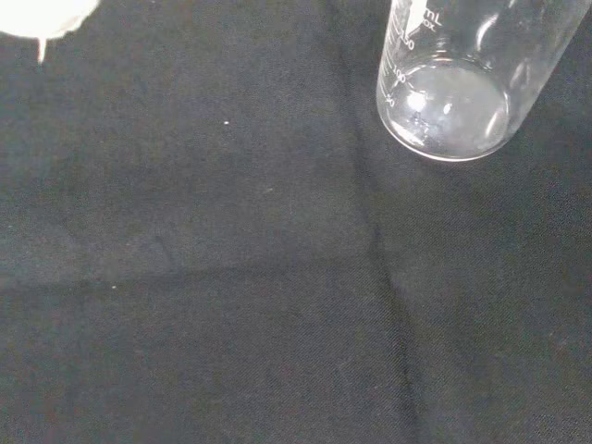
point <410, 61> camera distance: 21.0 centimetres
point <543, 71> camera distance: 20.5 centimetres
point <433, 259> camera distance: 22.9 centimetres
